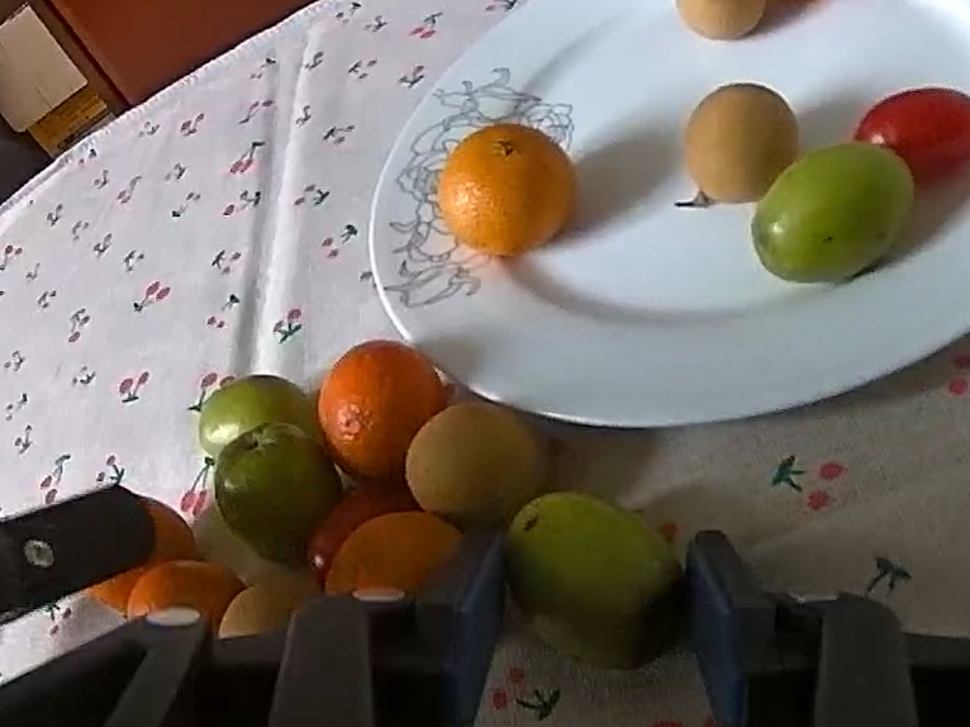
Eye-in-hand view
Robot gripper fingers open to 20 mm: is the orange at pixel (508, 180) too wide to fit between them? yes
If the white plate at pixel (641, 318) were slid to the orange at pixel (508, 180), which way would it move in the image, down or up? up
